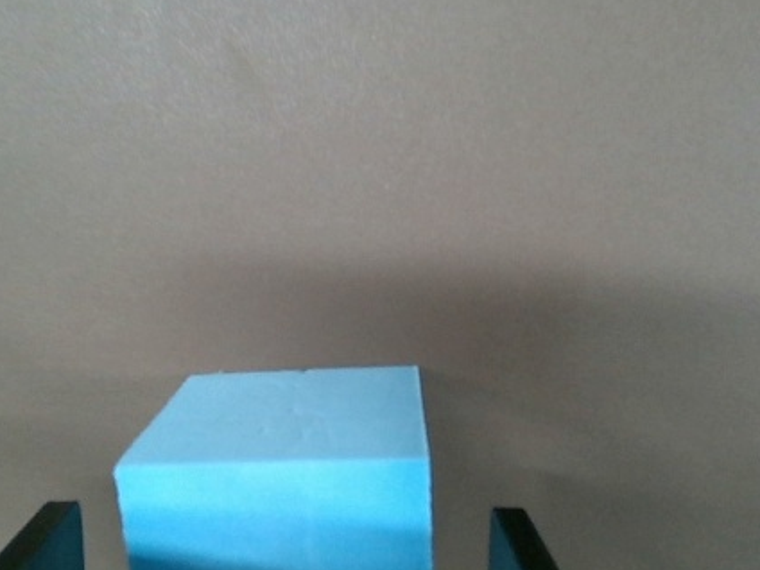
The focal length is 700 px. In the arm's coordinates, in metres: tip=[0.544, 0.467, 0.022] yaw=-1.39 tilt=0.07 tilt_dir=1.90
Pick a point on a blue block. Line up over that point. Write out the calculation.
Blue block: at (275, 488)
Spot straight below the gripper: (292, 520)
Gap right in the picture ≈ 0.001 m
Gap up in the picture ≈ 0.023 m
Picture right, in the arm's axes = (cos(yaw), sin(yaw)) = (cos(-1.39), sin(-1.39)) = (0.180, -0.984)
Picture up, in the arm's axes = (-sin(yaw), cos(yaw)) = (0.984, 0.180)
Move = gap right × picture right + gap up × picture up = 0.001 × (0.180, -0.984) + 0.023 × (0.984, 0.180) = (0.023, 0.003) m
Goal = tip + move = (0.544, 0.467) + (0.023, 0.003) = (0.567, 0.470) m
Distance to move = √(0.023² + 0.003²) = 0.023 m
Lined up already (within 0.02 m)? 0.023 ≥ 0.02, so no
